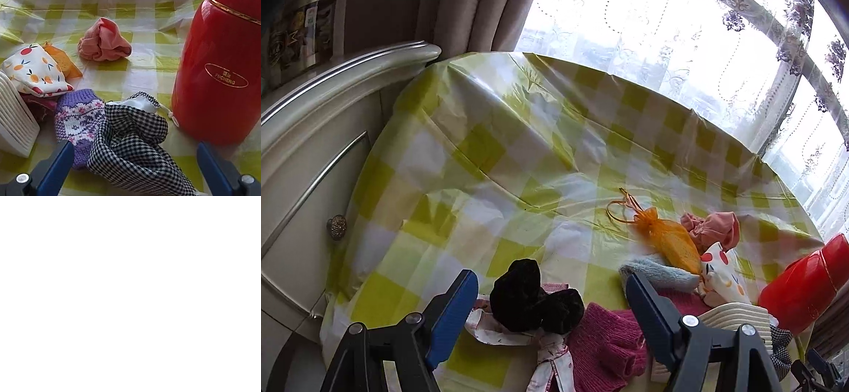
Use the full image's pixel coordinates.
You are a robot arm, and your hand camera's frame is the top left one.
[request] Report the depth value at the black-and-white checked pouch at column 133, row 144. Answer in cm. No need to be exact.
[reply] approximately 15 centimetres
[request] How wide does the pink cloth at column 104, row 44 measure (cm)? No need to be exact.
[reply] approximately 8 centimetres
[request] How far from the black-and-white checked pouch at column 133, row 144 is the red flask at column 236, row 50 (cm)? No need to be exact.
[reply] approximately 12 centimetres
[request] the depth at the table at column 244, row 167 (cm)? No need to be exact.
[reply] approximately 19 centimetres
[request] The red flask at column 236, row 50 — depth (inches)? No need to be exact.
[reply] approximately 6 inches
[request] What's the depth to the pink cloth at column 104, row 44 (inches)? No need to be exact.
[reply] approximately 13 inches
